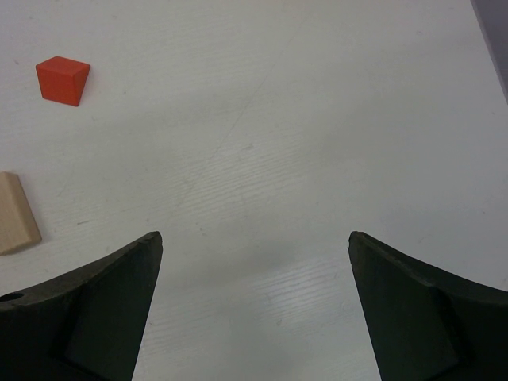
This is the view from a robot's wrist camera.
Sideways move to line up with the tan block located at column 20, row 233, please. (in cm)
17.8 cm to the left

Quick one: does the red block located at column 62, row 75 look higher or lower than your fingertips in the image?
higher

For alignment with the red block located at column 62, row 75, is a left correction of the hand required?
yes

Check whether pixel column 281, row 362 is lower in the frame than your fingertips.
yes

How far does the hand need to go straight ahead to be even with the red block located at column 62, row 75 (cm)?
approximately 14.3 cm

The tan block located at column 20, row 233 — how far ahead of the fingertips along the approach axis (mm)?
approximately 43 mm

